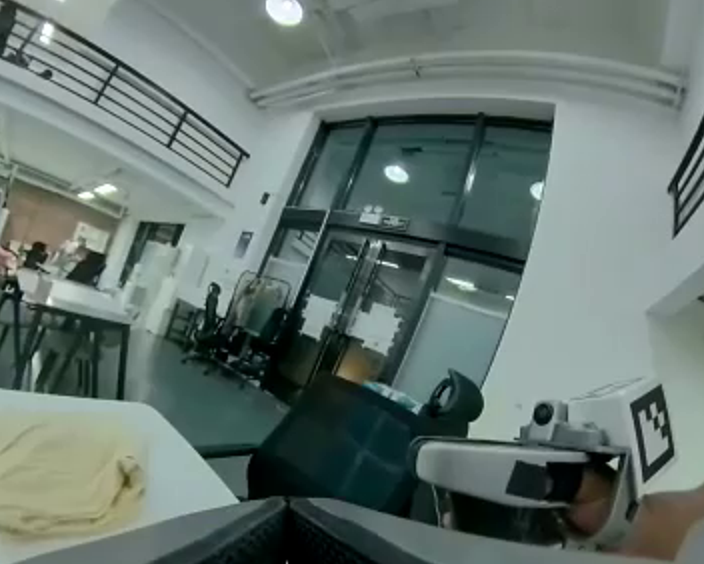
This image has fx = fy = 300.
**Question:** i need the depth for point (x=389, y=319)
a: 0.38 m
b: 0.81 m
c: 1.70 m
d: 3.59 m
**Answer:** d

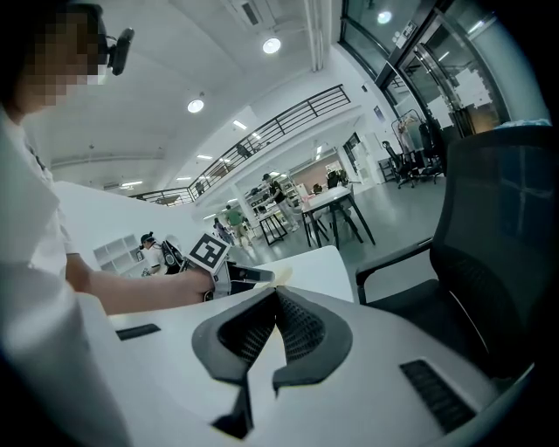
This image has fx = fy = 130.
**Question:** i need the depth for point (x=183, y=284)
a: 0.10 m
b: 0.20 m
**Answer:** b

